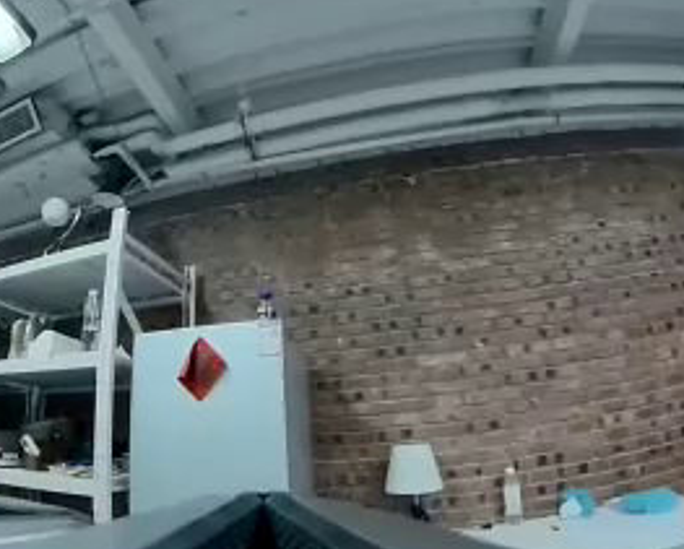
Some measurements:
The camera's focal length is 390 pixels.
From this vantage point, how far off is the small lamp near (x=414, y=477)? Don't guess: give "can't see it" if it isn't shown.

Roughly 129 cm.

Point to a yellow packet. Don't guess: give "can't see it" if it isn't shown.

can't see it

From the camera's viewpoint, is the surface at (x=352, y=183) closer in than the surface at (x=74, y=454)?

Nope.

